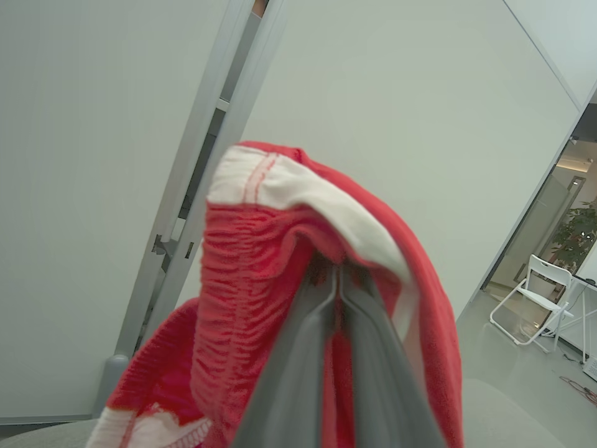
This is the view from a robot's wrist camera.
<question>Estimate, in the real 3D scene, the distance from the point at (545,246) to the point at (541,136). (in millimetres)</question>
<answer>roughly 3462 millimetres</answer>
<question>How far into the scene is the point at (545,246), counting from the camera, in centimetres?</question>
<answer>About 342 centimetres from the camera.</answer>
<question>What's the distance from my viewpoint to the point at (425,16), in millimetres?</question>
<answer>Depth: 570 millimetres.</answer>
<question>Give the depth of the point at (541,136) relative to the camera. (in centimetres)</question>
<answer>I'd say 85 centimetres.</answer>
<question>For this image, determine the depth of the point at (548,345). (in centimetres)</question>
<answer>259 centimetres, roughly.</answer>
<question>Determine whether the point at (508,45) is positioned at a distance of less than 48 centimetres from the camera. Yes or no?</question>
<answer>No.</answer>
